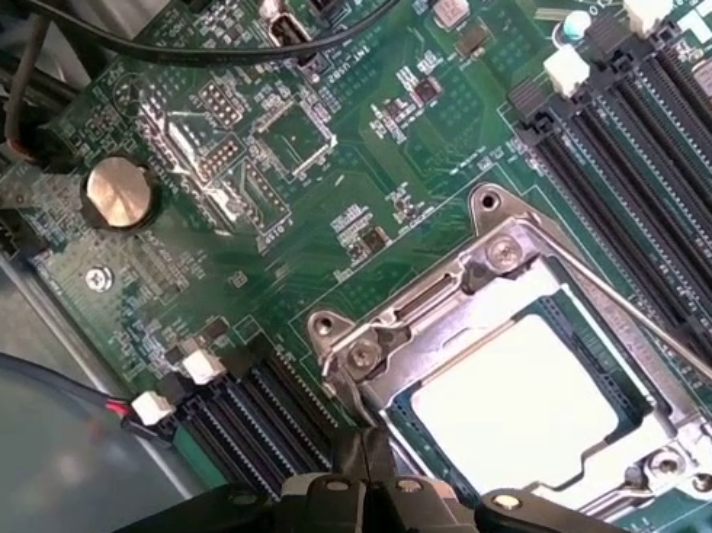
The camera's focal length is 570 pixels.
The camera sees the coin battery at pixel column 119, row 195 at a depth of 159 mm.
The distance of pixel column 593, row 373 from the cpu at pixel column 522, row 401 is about 20 mm.
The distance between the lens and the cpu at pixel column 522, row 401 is 151 mm.
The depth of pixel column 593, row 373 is 151 mm.
